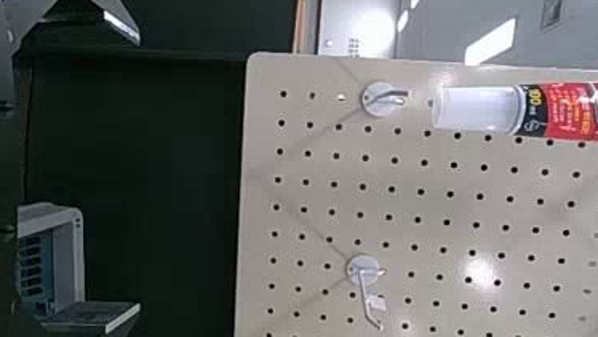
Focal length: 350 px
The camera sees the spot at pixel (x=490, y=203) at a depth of 335 mm.
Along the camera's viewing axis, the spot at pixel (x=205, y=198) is 397 mm out.
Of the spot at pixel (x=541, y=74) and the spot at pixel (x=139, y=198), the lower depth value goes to the spot at pixel (x=541, y=74).
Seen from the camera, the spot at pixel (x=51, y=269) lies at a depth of 291 mm.
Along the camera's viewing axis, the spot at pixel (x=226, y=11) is 433 mm out.
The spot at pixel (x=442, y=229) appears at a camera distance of 342 mm.
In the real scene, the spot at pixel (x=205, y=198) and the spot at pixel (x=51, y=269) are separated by 154 mm, point to point.
